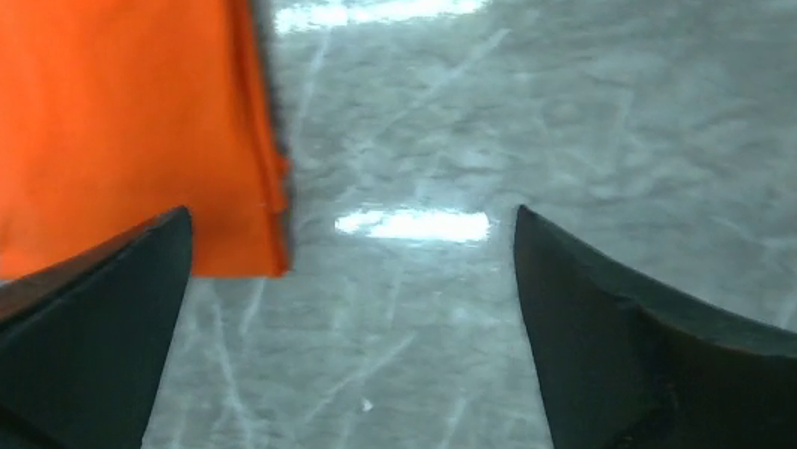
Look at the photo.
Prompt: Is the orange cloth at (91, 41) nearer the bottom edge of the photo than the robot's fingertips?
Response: no

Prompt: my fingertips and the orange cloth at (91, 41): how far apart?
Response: 24.0 cm

